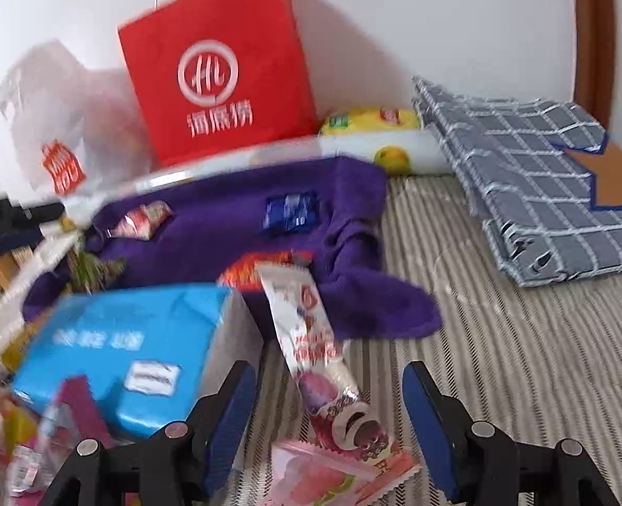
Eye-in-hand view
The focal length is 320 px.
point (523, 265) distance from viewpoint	179 mm
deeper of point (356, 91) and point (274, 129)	point (356, 91)
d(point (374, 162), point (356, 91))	182 mm
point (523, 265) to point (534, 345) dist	54 mm
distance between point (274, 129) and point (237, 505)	381 mm
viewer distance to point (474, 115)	333 mm
